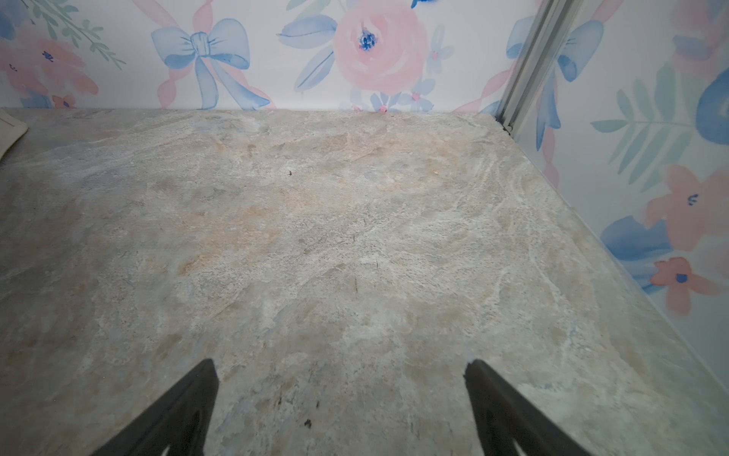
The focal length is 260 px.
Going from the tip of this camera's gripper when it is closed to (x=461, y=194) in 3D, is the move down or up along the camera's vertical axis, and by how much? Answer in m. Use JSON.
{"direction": "up", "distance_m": 0.087}

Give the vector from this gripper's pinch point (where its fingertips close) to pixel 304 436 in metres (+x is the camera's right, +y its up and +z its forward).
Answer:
(-0.026, -0.063, 0.055)

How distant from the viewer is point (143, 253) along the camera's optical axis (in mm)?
231

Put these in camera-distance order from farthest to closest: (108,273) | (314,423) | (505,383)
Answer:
1. (108,273)
2. (314,423)
3. (505,383)

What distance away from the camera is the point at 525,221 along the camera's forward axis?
0.883 ft

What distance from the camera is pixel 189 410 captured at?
0.258ft

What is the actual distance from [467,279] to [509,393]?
6.21 inches

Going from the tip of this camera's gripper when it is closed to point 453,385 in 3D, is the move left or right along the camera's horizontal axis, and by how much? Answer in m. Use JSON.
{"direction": "right", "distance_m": 0.068}

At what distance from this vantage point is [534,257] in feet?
0.78

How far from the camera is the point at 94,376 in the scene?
0.551ft

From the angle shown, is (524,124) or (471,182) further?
(524,124)

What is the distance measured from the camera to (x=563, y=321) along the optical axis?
19.8 centimetres

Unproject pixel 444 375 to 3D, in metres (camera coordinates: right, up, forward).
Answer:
(0.065, -0.093, 0.172)

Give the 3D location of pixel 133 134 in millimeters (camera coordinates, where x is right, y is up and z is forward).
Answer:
(-306, 124, 365)

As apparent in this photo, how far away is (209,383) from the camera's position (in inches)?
3.52

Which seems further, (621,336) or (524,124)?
(524,124)

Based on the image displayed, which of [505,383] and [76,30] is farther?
[76,30]

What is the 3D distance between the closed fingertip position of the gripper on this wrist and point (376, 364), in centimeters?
9.1

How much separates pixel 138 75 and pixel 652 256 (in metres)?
0.66

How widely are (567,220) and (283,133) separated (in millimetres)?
368

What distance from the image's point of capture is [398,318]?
7.74 inches

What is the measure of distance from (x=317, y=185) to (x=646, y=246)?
0.34 m

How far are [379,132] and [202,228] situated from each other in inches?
10.58

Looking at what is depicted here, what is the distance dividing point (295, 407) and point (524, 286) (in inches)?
7.87

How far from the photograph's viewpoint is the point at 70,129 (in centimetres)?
37.1

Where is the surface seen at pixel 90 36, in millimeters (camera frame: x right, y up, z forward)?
(-350, 243, 346)

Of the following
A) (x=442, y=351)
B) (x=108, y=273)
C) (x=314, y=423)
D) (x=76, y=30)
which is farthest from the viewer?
(x=76, y=30)
